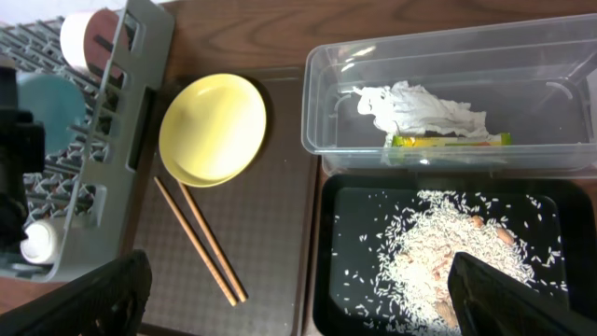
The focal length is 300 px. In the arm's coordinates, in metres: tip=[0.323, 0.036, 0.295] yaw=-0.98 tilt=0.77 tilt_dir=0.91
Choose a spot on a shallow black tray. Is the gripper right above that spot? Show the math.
Shallow black tray: pixel (349, 211)
Where the gripper would land: (367, 264)
Error right in the picture ≈ -0.020 m
Error up in the picture ≈ 0.065 m
Picture right, in the arm's axes = (cos(yaw), sin(yaw)) = (cos(-0.98), sin(-0.98)) = (0.557, -0.830)
Picture up, in the arm's axes = (-sin(yaw), cos(yaw)) = (0.830, 0.557)
Move = error right × picture right + error up × picture up = -0.020 × (0.557, -0.830) + 0.065 × (0.830, 0.557) = (0.043, 0.053) m
Goal = tip + move = (0.323, 0.036) + (0.043, 0.053) = (0.366, 0.089) m
Length of the move = √(0.043² + 0.053²) = 0.068 m
Lined up (within 0.02 m)? 0.068 ≥ 0.02, so no
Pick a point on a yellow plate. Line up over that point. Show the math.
Yellow plate: pixel (212, 131)
Where the gripper would land: (367, 264)
Error right in the picture ≈ -0.232 m
Error up in the picture ≈ 0.199 m
Picture right, in the arm's axes = (cos(yaw), sin(yaw)) = (cos(-0.98), sin(-0.98)) = (0.557, -0.830)
Picture up, in the arm's axes = (-sin(yaw), cos(yaw)) = (0.830, 0.557)
Move = error right × picture right + error up × picture up = -0.232 × (0.557, -0.830) + 0.199 × (0.830, 0.557) = (0.036, 0.303) m
Goal = tip + move = (0.323, 0.036) + (0.036, 0.303) = (0.359, 0.339) m
Length of the move = √(0.036² + 0.303²) = 0.305 m
Lined up before moving (within 0.02 m)? 0.305 ≥ 0.02, so no
